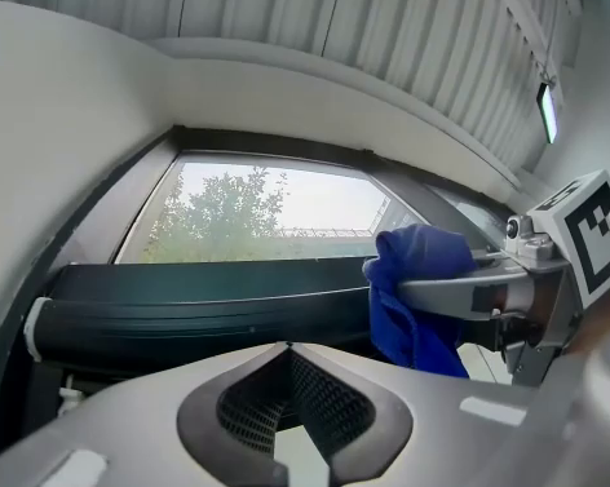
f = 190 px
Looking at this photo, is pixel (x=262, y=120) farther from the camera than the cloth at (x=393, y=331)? Yes.
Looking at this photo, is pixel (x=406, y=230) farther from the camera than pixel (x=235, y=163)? No.
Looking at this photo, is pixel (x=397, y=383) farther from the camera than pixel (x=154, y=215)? No.
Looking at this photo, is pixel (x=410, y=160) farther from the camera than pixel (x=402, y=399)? Yes.
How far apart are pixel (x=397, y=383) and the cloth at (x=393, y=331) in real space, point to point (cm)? 10
